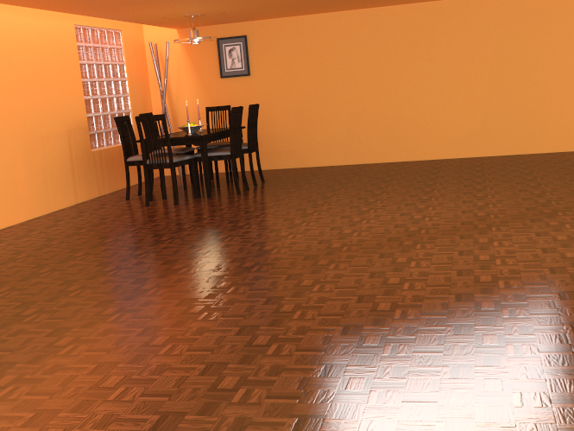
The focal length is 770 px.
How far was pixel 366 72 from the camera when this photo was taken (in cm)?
871

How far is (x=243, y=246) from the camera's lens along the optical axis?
4716mm

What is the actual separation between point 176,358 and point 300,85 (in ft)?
21.3

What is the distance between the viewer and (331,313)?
3.16m

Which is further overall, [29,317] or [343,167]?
[343,167]

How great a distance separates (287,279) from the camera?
12.5 ft

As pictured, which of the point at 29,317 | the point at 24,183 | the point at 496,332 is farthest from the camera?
the point at 24,183

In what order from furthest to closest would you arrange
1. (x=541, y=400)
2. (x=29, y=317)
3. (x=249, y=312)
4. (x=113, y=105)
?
(x=113, y=105), (x=29, y=317), (x=249, y=312), (x=541, y=400)

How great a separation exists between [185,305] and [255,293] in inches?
13.4

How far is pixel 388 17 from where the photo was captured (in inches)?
337

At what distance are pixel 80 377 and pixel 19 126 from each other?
4.45 meters

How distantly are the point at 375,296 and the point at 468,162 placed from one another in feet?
16.7

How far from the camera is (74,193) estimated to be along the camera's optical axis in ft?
24.5

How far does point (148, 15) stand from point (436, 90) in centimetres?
324

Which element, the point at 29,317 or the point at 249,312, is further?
the point at 29,317

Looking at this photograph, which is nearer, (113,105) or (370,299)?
(370,299)

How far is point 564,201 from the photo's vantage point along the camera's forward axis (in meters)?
5.32

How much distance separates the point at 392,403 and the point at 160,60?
7.64 metres

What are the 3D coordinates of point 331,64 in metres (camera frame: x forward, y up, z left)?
(8.78, 1.71, -0.51)

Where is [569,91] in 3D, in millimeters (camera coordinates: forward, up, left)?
(8258, 1318, -3021)

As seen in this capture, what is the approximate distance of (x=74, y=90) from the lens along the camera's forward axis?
7.57 m

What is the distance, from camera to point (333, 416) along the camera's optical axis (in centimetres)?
217

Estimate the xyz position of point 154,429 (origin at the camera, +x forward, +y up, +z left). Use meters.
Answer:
(2.18, -0.62, 0.38)
